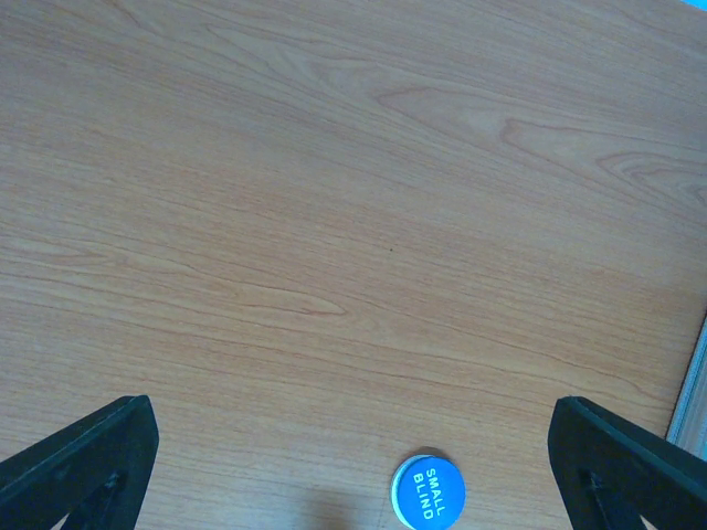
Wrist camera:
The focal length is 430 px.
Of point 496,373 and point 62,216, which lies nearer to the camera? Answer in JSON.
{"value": "point 62,216"}

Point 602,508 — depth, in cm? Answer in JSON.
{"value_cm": 7.9}

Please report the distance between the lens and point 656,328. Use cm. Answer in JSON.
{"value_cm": 34.9}

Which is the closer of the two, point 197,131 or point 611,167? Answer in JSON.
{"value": "point 197,131"}

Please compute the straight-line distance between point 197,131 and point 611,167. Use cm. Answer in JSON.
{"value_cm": 33.8}

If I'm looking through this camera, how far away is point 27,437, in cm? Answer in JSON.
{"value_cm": 24.4}

